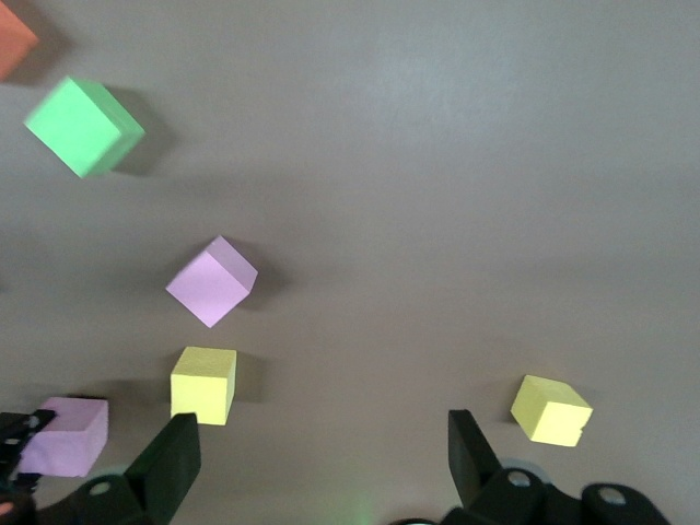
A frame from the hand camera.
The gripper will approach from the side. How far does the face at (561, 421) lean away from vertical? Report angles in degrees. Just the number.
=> 88
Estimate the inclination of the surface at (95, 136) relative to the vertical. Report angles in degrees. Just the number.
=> 88
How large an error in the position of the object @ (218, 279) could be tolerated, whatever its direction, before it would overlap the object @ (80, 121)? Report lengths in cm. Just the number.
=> 11.7
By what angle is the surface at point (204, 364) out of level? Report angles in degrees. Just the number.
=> 87
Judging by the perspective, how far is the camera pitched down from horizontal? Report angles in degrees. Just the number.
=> 72
